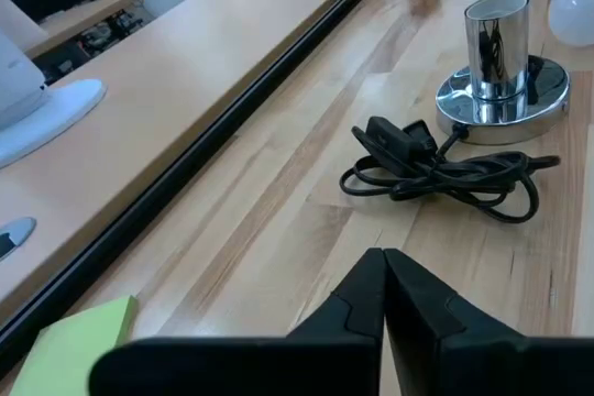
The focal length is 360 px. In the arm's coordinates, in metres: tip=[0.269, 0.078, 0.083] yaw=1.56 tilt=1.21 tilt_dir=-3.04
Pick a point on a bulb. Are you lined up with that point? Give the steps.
Bulb: pixel (585, 21)
Where the gripper would land, going straight down: (425, 379)
Offset right in the image ≈ 0.178 m
Offset up in the image ≈ 0.249 m
Image right, in the arm's axes = (cos(yaw), sin(yaw)) = (cos(1.56), sin(1.56)) = (0.011, 1.000)
Image up, in the arm's axes = (-sin(yaw), cos(yaw)) = (-1.000, 0.011)
Move = offset right * image right + offset up * image up = 0.178 * (0.011, 1.000) + 0.249 * (-1.000, 0.011) = (-0.247, 0.181) m
New position = tip + move = (0.269, 0.078) + (-0.247, 0.181) = (0.022, 0.259) m
Distance to move = sqrt((-0.247)^2 + 0.181^2) = 0.306 m
Lined up (within 0.02 m)? 0.306 >= 0.02, so no
